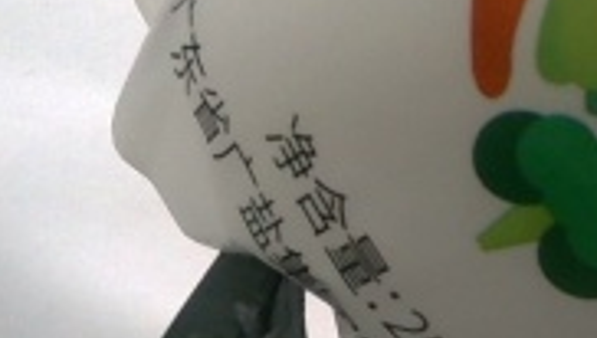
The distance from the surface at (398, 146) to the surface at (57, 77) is 20.8 cm.
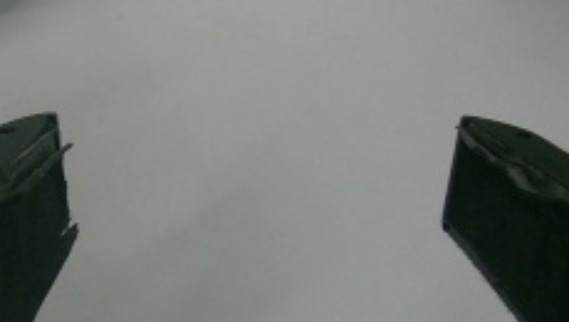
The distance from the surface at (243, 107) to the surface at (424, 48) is 10.3 cm.
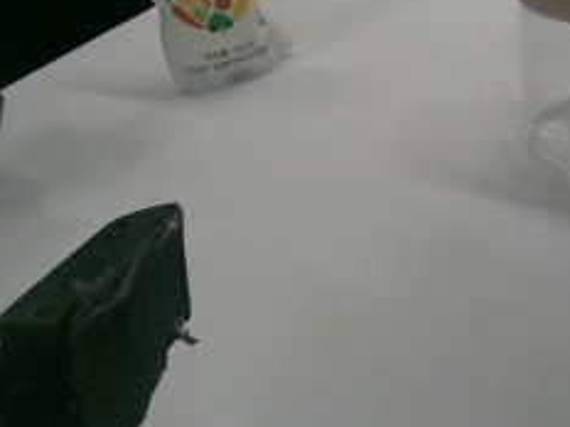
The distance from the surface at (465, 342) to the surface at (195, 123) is 23.8 cm.
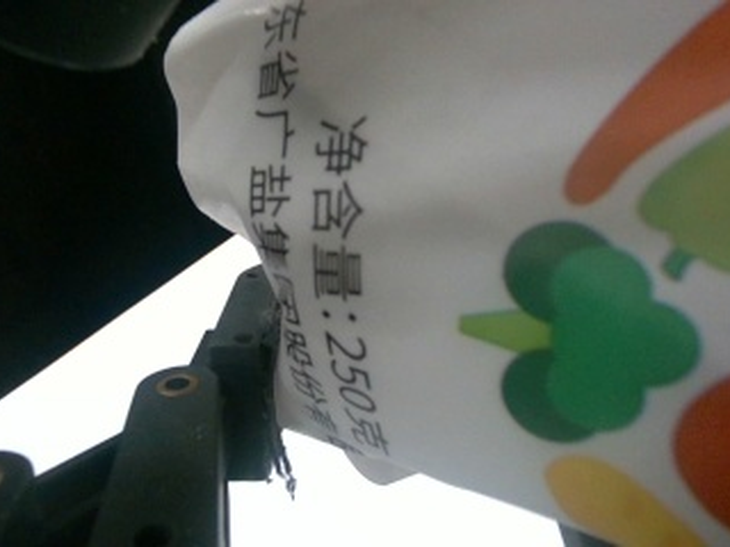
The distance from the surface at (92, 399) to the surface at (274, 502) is 16.2 cm.
